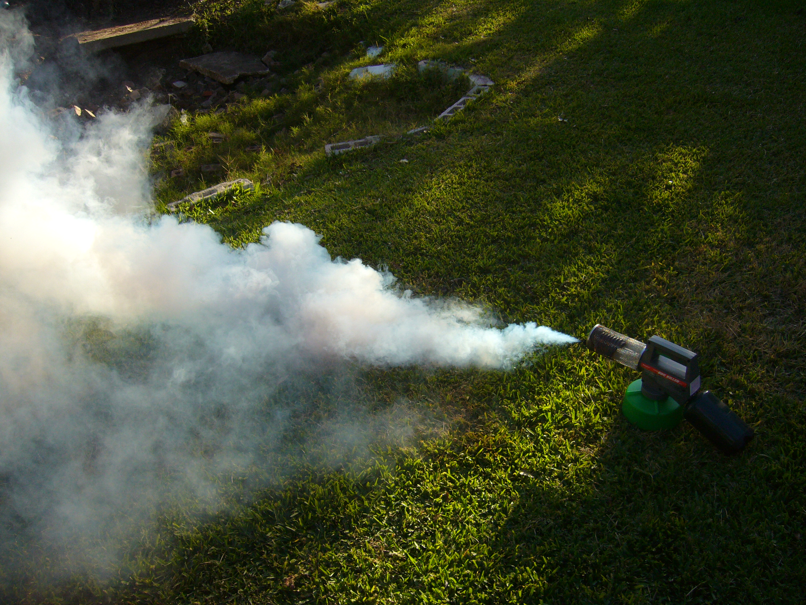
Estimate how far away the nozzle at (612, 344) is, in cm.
237.4
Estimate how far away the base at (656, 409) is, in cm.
236.7
